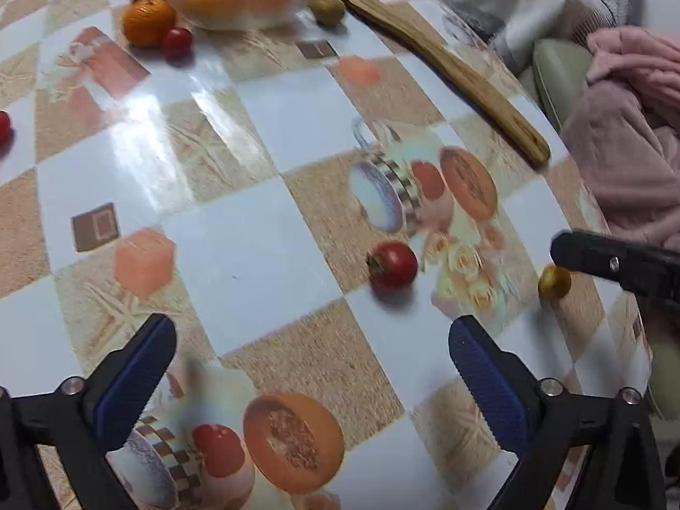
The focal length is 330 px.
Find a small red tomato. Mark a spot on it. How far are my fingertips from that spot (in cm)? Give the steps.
Where the fingertips would meet: at (311, 307), depth: about 13.1 cm
Small red tomato: at (393, 265), depth: about 13.5 cm
Ahead = object depth - fingertip depth = 13.5 - 13.1 = 0.4 cm
Right of the fingertips: about 3.5 cm
Down from the fingertips: about -1.6 cm
Straight-line distance = sqrt(ahead^2 + right^2 + down^2) = sqrt(0.4^2 + 3.5^2 + (-1.6)^2) = 3.9 cm
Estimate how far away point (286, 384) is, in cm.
12.7
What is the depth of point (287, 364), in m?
0.130
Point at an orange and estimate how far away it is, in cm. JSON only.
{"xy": [148, 18], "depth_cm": 15.4}
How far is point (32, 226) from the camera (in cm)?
12.2
